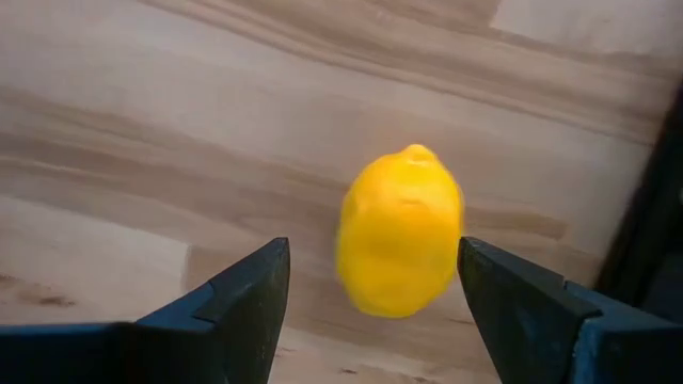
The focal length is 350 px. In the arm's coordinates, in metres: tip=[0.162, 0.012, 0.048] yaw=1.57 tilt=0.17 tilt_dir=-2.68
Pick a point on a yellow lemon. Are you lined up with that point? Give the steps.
Yellow lemon: pixel (399, 234)
Spot straight below the gripper: (380, 237)
Error right in the image ≈ 0.006 m
Error up in the image ≈ 0.001 m
Image right, in the arm's axes = (cos(yaw), sin(yaw)) = (cos(1.57), sin(1.57)) = (0.001, 1.000)
Image up, in the arm's axes = (-sin(yaw), cos(yaw)) = (-1.000, 0.001)
Move = error right × image right + error up × image up = 0.006 × (0.001, 1.000) + 0.001 × (-1.000, 0.001) = (-0.001, 0.006) m
Target = tip + move = (0.162, 0.012) + (-0.001, 0.006) = (0.161, 0.018) m
Distance to move = √((-0.001)² + 0.006²) = 0.006 m
Lined up (within 0.02 m)? 0.006 < 0.02, so yes
